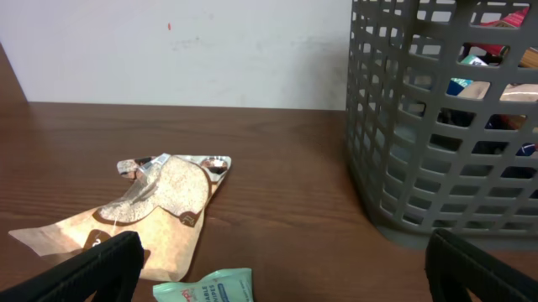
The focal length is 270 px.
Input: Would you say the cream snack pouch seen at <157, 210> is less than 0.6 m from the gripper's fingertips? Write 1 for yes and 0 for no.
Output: 1
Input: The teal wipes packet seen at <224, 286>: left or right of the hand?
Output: I'm going with left.
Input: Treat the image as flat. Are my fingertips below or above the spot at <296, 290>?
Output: In the image, the fingertips are above the spot at <296, 290>.
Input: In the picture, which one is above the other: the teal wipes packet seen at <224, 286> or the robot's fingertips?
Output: The robot's fingertips appear above the teal wipes packet seen at <224, 286> in the picture.
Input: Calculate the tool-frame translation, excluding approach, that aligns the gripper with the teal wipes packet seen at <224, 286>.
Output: You'd move 0.038 m to the left and 0.128 m down.
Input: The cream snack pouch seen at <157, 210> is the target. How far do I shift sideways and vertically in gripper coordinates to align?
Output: To center the cream snack pouch seen at <157, 210> on the tool axis, the gripper moves 0.129 m to the left and 0.124 m down.
